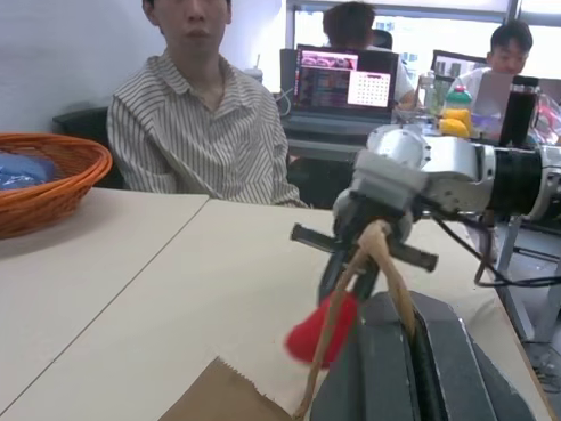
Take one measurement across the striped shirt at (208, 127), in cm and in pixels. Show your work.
Actual size ≈ 36.2 cm
Opposite edges: (108, 116), (284, 136)
Size in pixels = √((284 − 108)² + (136 − 116)²) = 177 px
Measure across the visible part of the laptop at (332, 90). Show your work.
Actual size ≈ 28.8 cm
Opposite edges: (292, 88), (392, 95)
Size in pixels = √((392 − 292)² + (95 − 88)²) = 100 px
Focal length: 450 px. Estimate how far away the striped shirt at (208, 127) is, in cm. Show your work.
Depth = focal length × actual size ÷ size in pixels = 450 × 36.2 ÷ 177 = 92.0 cm
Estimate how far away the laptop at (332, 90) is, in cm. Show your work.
Depth = focal length × actual size ÷ size in pixels = 450 × 28.8 ÷ 100 = 129.6 cm
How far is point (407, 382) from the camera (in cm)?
6.5
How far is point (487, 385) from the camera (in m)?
0.066
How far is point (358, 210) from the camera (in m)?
0.347
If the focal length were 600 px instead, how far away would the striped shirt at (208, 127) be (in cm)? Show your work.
Depth = focal length × actual size ÷ size in pixels = 600 × 36.2 ÷ 177 = 122.7 cm
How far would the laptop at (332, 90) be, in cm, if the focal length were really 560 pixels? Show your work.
Depth = focal length × actual size ÷ size in pixels = 560 × 28.8 ÷ 100 = 161.3 cm
